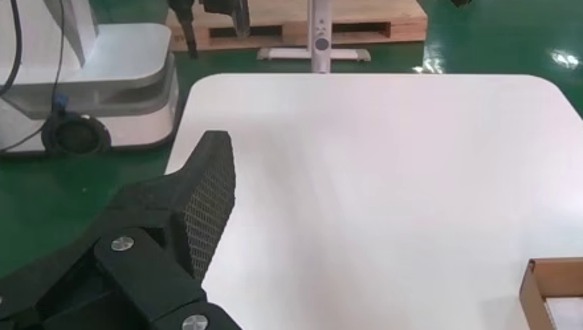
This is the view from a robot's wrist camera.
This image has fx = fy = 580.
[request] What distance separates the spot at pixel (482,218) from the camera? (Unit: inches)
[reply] 25.2
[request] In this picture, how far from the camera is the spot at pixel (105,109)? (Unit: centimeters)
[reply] 195.5
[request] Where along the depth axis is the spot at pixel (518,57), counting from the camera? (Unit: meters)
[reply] 2.556
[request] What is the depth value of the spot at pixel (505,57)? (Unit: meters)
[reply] 2.564
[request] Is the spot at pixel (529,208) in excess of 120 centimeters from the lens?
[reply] Nope.
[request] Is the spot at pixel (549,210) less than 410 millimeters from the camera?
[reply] Nope.
